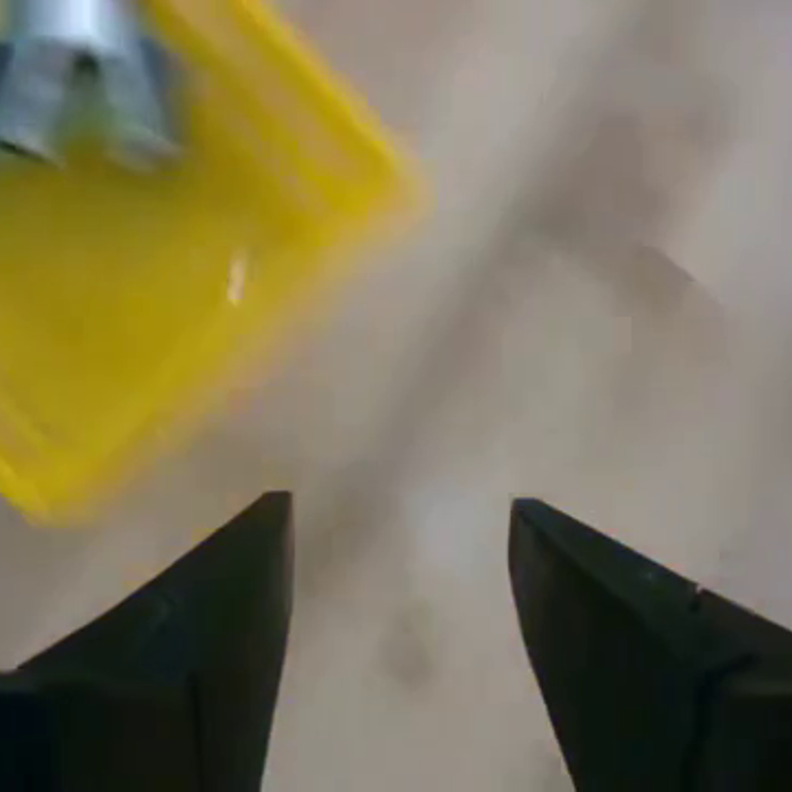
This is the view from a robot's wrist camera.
How far from the tips of my gripper is the yellow basket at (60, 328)?
~14.2 centimeters

